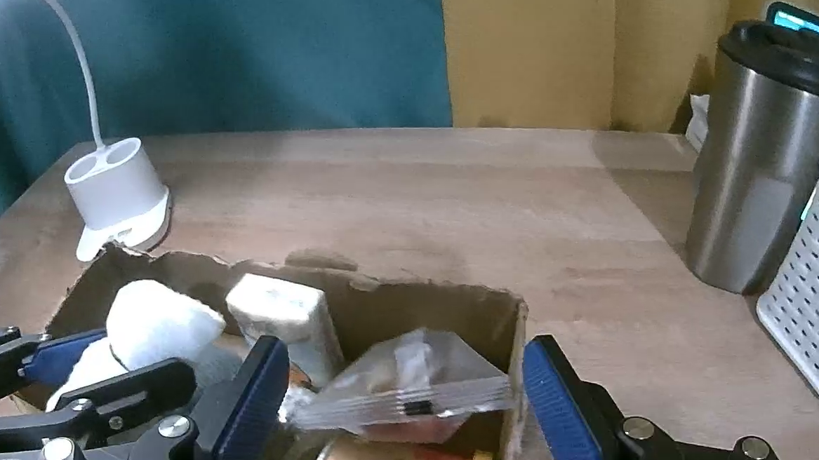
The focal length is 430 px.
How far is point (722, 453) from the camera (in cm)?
6.4
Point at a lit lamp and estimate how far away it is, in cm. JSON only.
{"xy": [117, 195], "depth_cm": 33.8}
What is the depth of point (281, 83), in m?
0.439
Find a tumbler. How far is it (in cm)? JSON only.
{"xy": [756, 181], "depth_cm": 18.5}
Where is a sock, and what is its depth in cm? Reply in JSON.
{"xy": [151, 329], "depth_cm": 13.8}
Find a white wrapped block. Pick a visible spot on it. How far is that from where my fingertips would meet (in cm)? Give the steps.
Where the fingertips would meet: at (411, 346), depth ≈ 12.9 cm
White wrapped block: at (285, 315), depth ≈ 18.5 cm
Ahead = object depth − fingertip depth = 18.5 − 12.9 = 5.6 cm
Right of the fingertips ≈ -5.5 cm
Down from the fingertips ≈ 0.3 cm
Distance = √(ahead² + right² + down²) = √(5.6² + (-5.5)² + 0.3²) = 7.9 cm
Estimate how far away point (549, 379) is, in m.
0.098
